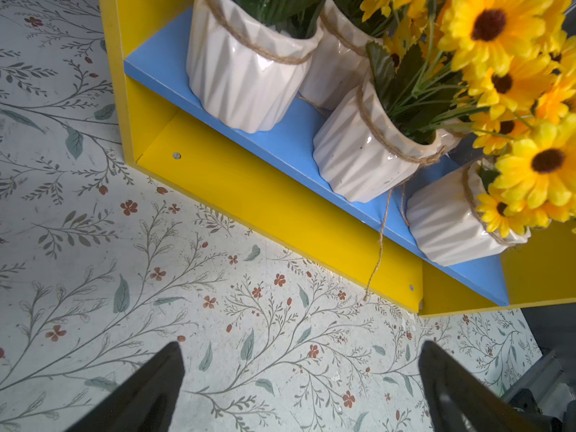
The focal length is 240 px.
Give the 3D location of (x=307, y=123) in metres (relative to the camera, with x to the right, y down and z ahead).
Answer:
(0.021, -0.091, 0.256)

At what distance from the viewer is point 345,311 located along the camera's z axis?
1.173 feet

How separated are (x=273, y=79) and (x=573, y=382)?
0.93 m

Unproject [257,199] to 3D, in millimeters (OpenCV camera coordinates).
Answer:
(-43, -22, 351)

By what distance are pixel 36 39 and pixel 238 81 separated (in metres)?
0.32

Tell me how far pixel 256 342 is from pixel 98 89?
1.159 feet

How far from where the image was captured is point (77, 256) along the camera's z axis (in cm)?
24.7

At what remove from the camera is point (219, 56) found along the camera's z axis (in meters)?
0.16

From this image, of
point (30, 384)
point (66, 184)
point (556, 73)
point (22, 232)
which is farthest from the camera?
point (66, 184)

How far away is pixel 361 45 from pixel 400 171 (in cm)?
11.3

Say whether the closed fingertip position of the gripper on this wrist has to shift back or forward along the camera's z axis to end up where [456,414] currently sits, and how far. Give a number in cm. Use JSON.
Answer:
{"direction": "back", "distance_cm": 2.2}

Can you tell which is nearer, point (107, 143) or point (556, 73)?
point (556, 73)

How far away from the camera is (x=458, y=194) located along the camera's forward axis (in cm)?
23.1

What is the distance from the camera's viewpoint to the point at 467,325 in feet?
1.54

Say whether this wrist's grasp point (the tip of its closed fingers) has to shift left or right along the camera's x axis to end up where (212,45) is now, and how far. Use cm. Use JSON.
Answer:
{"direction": "left", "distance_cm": 5.4}

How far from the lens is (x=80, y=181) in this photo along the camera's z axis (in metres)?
0.27

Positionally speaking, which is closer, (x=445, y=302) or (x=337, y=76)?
(x=337, y=76)

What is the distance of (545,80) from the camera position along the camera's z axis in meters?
0.13

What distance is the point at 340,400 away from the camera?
1.003 feet

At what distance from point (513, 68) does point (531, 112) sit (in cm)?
2.9

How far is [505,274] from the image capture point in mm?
312

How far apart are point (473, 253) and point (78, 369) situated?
38.4cm

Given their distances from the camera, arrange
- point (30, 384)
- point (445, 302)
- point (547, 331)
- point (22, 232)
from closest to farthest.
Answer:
point (30, 384) → point (22, 232) → point (445, 302) → point (547, 331)

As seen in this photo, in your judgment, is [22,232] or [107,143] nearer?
[22,232]

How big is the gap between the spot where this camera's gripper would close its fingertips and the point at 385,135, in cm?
15.4

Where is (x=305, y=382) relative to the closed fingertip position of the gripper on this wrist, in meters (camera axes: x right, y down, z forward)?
(0.016, 0.140, 0.200)

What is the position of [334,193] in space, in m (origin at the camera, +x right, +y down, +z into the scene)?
(0.046, -0.020, 0.235)
